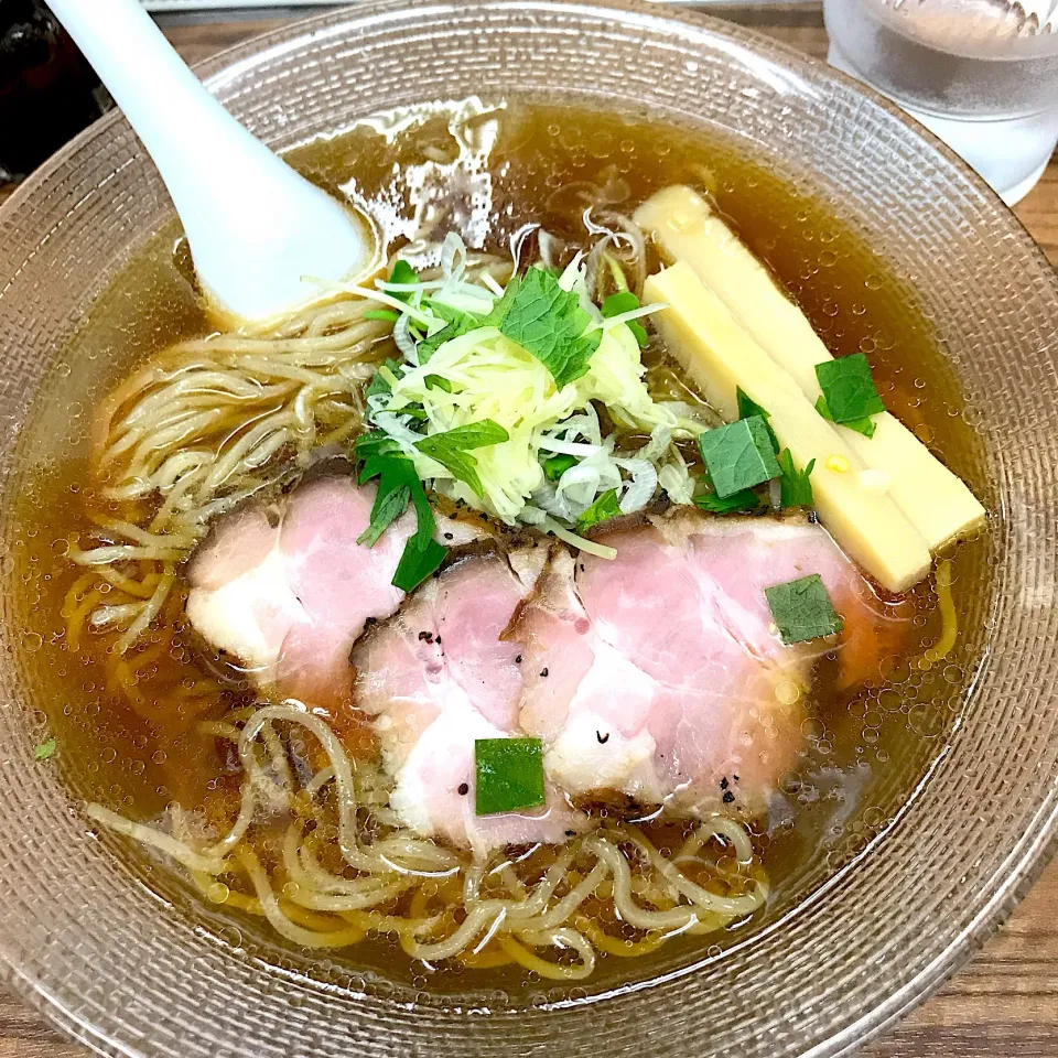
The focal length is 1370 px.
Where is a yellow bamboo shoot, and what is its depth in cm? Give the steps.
Location: (801, 358)
Endpoints: (656, 196), (967, 533)
Size in pixels = √((967 − 656)² + (533 − 196)²) = 459 px
Physical size ≈ 9.1 cm
Depth = focal length × physical size ÷ size in pixels = 1370 × 9.1 ÷ 459 = 27.2 cm
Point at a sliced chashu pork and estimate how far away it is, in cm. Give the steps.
Location: (677, 659)
Endpoints: (544, 755), (835, 547)
Size in pixels = √((835 − 544)² + (755 − 547)²) = 358 px
Physical size ≈ 6.5 cm
Depth = focal length × physical size ÷ size in pixels = 1370 × 6.5 ÷ 358 = 24.9 cm
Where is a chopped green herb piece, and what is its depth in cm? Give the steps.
Location: (396, 505)
Endpoints: (373, 431), (423, 580)
Size in pixels = √((423 − 373)² + (580 − 431)²) = 157 px
Physical size ≈ 3.0 cm
Depth = focal length × physical size ÷ size in pixels = 1370 × 3.0 ÷ 157 = 26.2 cm
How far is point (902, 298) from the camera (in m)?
0.28
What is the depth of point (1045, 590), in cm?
25.2
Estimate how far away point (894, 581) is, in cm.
25.5
